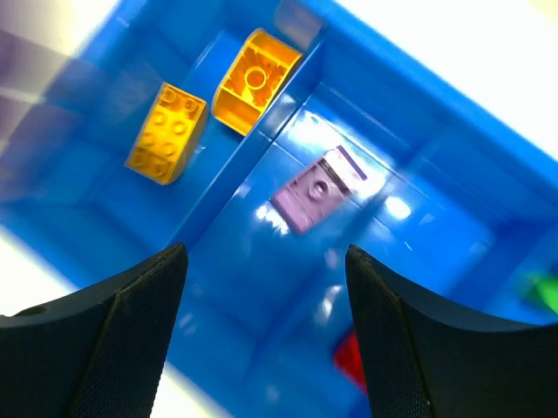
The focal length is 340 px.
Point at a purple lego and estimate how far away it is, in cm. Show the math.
Pixel: (310, 196)
Endpoints: (285, 217), (354, 162)
Span in pixels = √((354 − 285)² + (217 − 162)²) = 88 px
Real span ≈ 5.7 cm
Distance = focal length × real span / span in pixels = 340 × 5.7 / 88 = 22.0 cm
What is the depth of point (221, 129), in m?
0.249
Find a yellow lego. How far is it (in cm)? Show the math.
Pixel: (166, 144)
Endpoints: (149, 177), (189, 94)
Span in pixels = √((189 − 149)² + (177 − 94)²) = 92 px
Real span ≈ 6.4 cm
Distance = focal length × real span / span in pixels = 340 × 6.4 / 92 = 23.7 cm
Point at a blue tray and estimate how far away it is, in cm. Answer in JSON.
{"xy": [454, 206], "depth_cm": 23.6}
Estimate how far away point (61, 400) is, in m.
0.069
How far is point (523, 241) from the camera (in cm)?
20.1
